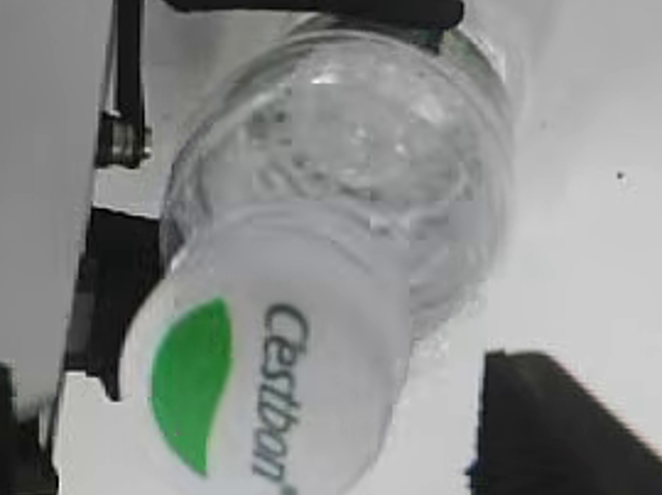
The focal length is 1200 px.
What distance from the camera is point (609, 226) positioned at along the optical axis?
0.30m

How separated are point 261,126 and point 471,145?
1.61 inches

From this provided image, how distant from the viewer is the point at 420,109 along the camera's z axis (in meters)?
0.21

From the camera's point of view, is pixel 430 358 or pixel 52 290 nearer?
pixel 52 290

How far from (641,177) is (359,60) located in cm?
12.0

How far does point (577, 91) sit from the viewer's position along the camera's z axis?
0.29 meters

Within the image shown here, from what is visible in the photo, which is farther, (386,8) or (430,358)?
(430,358)

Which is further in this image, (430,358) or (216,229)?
(430,358)

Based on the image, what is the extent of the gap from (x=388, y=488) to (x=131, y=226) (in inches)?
4.56

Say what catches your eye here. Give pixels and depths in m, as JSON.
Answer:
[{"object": "cap", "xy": [258, 388], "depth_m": 0.135}]

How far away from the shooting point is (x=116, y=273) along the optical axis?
9.68 inches

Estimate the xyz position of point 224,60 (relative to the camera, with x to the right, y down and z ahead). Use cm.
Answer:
(-2.7, -4.8, 30.2)

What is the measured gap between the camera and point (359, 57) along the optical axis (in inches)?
7.98

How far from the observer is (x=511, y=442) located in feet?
0.35

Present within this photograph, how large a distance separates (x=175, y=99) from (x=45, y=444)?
0.320 ft

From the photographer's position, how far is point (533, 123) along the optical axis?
298mm

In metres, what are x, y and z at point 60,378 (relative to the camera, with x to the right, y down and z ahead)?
(-0.035, 0.017, 0.156)

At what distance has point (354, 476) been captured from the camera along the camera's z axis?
0.14m
